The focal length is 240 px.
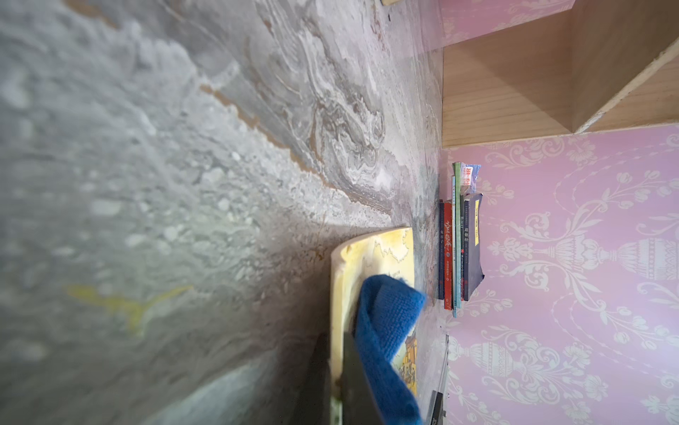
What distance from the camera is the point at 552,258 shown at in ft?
1.873

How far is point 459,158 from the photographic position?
66.7cm

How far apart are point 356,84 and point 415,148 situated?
0.163 metres

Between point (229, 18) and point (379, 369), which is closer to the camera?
point (229, 18)

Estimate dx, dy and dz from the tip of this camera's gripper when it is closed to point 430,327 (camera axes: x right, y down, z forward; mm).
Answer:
(155, 134, 301)

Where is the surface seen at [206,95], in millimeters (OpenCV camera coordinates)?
(-33, -27, 61)

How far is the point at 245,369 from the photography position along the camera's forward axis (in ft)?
0.238

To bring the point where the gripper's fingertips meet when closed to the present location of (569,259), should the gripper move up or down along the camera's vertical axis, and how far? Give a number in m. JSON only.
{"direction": "down", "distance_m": 0.061}

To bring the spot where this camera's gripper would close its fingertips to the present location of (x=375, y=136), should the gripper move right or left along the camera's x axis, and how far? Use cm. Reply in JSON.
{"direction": "right", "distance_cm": 2.6}

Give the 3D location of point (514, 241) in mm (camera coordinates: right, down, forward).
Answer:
(452, 78, 607)

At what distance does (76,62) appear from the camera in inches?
1.61

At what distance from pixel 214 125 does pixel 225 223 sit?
25mm

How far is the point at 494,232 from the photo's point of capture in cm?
62.8

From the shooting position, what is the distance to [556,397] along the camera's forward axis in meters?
0.568

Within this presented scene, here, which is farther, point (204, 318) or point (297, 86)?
point (297, 86)

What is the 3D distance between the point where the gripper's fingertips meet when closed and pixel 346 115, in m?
0.103

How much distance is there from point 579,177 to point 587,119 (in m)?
0.286

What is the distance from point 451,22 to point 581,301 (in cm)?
66.4

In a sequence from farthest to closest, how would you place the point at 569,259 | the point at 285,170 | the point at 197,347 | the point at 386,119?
the point at 569,259
the point at 386,119
the point at 285,170
the point at 197,347

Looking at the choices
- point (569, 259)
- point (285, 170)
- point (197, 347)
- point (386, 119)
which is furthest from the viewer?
point (569, 259)

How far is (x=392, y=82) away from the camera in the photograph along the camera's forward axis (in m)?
0.197

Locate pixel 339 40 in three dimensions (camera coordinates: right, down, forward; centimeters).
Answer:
(0.1, -8.0, 12.0)

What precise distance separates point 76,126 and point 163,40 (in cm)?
2.5

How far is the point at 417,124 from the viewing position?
28.7 centimetres

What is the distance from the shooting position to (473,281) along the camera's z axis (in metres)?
0.493

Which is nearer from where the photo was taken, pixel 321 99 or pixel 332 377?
pixel 332 377

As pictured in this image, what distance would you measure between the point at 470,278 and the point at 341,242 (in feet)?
1.450
